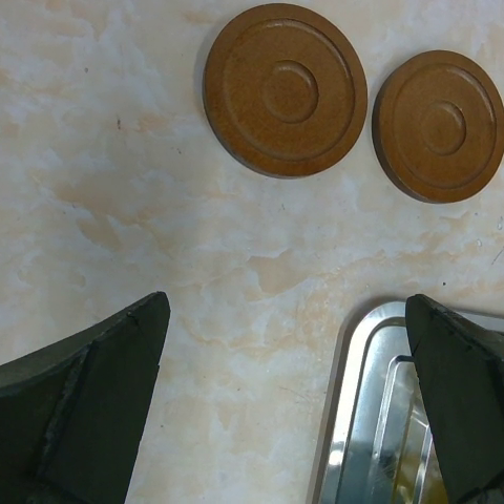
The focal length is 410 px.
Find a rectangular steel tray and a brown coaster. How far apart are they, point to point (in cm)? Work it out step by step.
Rectangular steel tray: at (376, 456), depth ~ 30.4 cm
Brown coaster: at (285, 91), depth ~ 26.5 cm
Gap across the image ~ 26.5 cm
Depth gap = 30.4 - 26.5 = 3.9 cm
Distance = sqrt(gap across the image**2 + depth gap**2) = sqrt(26.5**2 + 3.9**2) = 26.8 cm
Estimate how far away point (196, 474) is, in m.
0.269
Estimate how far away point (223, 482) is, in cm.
27.4
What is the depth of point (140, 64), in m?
0.247
